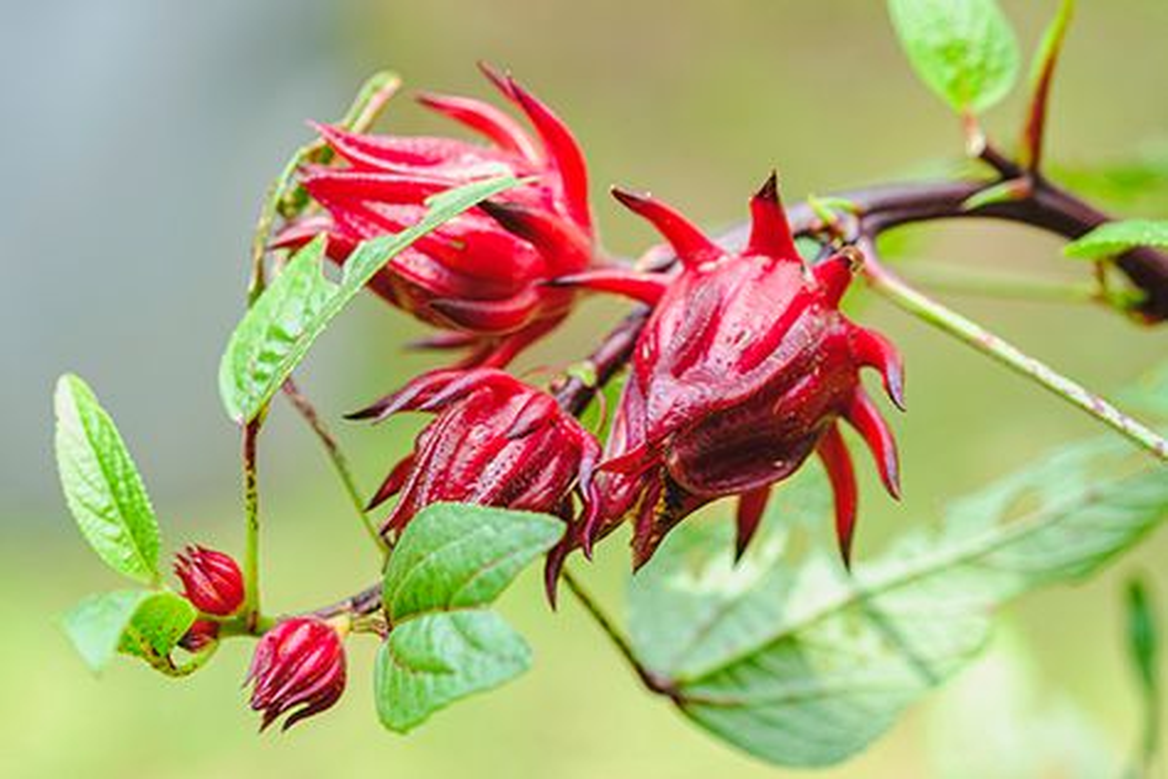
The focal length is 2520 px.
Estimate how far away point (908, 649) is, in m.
0.432
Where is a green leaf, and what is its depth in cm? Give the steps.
Position in the image: (319, 304)
Edge pixels: (220, 385), (508, 176)
Span in the image = sqrt((508 - 220)^2 + (385 - 176)^2) = 356 px
Real span: about 4.6 cm
Distance = focal length * real span / span in the image = 2520 * 4.6 / 356 = 32.6 cm
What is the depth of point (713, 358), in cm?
32.4
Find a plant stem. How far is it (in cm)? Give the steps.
Position in the image: (252, 523)
Edge pixels: (250, 422), (252, 627)
Span in the image = sqrt((252 - 250)^2 + (627 - 422)^2) = 205 px
Real span: about 2.7 cm
Distance = focal length * real span / span in the image = 2520 * 2.7 / 205 = 33.2 cm
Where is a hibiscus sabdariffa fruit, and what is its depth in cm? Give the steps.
Position in the image: (738, 383)
Edge pixels: (644, 560), (772, 176)
Span in the image = sqrt((772 - 644)^2 + (560 - 176)^2) = 405 px
Real span: about 5.2 cm
Distance = focal length * real span / span in the image = 2520 * 5.2 / 405 = 32.4 cm
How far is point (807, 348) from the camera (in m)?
0.328
